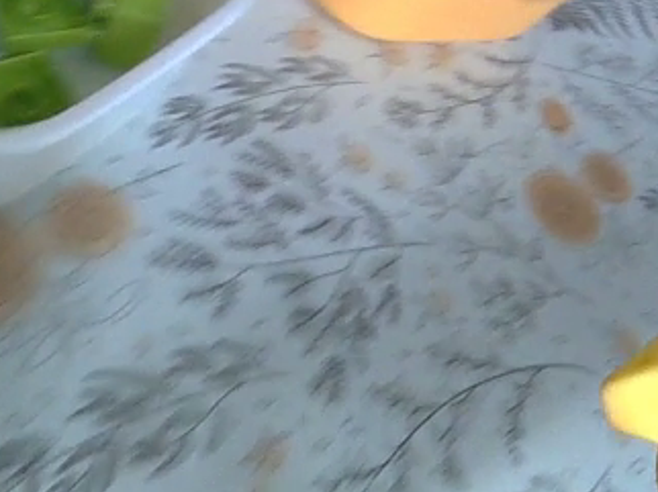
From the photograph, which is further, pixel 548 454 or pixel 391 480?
pixel 548 454

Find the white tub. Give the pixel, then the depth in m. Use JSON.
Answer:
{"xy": [186, 1], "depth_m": 0.293}

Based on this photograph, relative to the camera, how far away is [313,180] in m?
0.320

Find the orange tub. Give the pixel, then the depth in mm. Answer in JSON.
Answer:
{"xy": [403, 1], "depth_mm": 337}

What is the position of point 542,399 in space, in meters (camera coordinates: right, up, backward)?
(0.081, -0.058, -0.325)

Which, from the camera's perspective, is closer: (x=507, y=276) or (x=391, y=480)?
(x=391, y=480)

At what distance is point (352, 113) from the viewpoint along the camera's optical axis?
346mm

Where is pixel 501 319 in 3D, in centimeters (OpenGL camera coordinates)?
(6.8, -2.9, -33.3)

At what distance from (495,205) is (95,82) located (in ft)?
0.595

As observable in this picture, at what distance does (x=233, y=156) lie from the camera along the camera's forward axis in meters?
0.307

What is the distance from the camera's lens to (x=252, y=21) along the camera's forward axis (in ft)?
1.123

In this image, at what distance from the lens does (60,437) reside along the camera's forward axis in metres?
0.234

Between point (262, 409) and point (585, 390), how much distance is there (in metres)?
0.142

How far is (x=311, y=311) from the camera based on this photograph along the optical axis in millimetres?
293

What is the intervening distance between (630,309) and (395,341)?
0.416ft

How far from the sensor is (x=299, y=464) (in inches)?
10.48

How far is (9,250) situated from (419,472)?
0.157m

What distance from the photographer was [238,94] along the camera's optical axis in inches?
12.62

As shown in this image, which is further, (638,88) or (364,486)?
(638,88)
